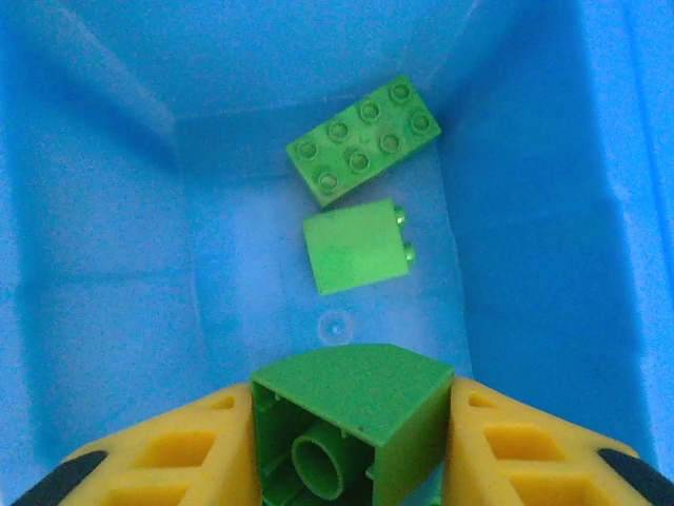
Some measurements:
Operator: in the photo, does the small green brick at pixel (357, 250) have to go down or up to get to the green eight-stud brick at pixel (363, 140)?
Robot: Up
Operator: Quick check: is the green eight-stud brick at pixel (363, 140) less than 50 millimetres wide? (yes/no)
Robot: Yes
